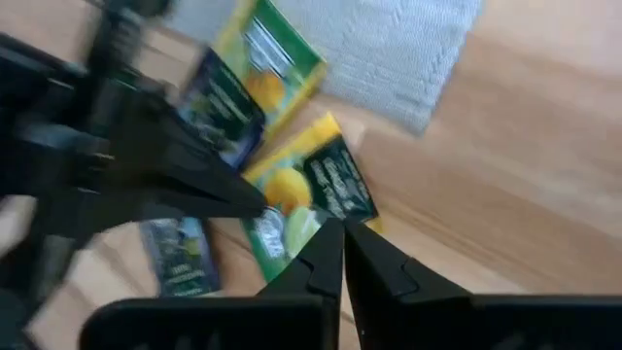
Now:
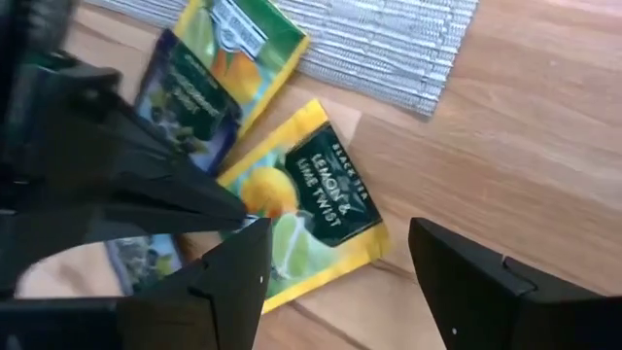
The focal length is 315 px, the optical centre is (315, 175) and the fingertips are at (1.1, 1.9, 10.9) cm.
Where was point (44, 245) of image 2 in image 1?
[106, 218]
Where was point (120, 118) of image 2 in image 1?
[170, 121]
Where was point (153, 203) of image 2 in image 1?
[191, 191]
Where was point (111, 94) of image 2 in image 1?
[165, 101]
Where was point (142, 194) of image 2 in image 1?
[184, 183]
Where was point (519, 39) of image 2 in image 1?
[495, 77]
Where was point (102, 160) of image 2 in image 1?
[155, 154]
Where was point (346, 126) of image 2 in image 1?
[353, 137]
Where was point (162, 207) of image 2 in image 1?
[198, 195]
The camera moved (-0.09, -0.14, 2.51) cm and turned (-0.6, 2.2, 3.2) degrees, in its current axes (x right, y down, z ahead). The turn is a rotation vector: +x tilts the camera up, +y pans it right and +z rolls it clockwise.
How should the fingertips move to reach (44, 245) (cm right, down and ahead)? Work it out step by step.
In image 1: (106, 218)
Lens distortion: small
With the camera's turn undone = (106, 218) rotated by (0.6, -2.2, -3.2) degrees = (91, 228)
Parallax in x = 91 − 44 = 47 px
Pixels from centre = 91 − 315 = -224 px
Depth = (focal length × move right − pixels from centre × move ahead) ÷ parallax = (315 × (-0.09) − (-224) × 2.51) ÷ 47 = (-28.35 − (-562.24)) ÷ 47 = 533.89 ÷ 47 = 11.4 cm
Right of the camera ≈ -10.0 cm
Down from the camera ≈ 2.6 cm
Offset = (right, down, depth) − fingertips = (-10.0, 2.6, 11.4) − (1.1, 1.9, 10.9) = (-11.1, 0.7, 0.5) cm
Between the fingers? no
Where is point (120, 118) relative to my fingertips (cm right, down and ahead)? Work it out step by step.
In image 1: (170, 121)
Lens distortion: small
With the camera's turn undone = (170, 121) rotated by (0.6, -2.2, -3.2) degrees = (152, 125)
Parallax in x = 152 − 120 = 32 px
Pixels from centre = 152 − 315 = -163 px
Depth = (focal length × move right − pixels from centre × move ahead) ÷ parallax = (315 × (-0.09) − (-163) × 2.51) ÷ 32 = (-28.35 − (-409.13)) ÷ 32 = 380.78 ÷ 32 = 11.9 cm
Right of the camera = (x − centre x) × depth ÷ focal length = (120 − 315) × 11.9 ÷ 315 = -7.4 cm
Down from the camera = (y − centre y) × depth ÷ focal length = (118 − 175) × 11.9 ÷ 315 = -2.2 cm
Offset = (right, down, depth) − fingertips = (-7.4, -2.2, 11.9) − (1.1, 1.9, 10.9) = (-8.5, -4.1, 1.0) cm
Between the fingers? no
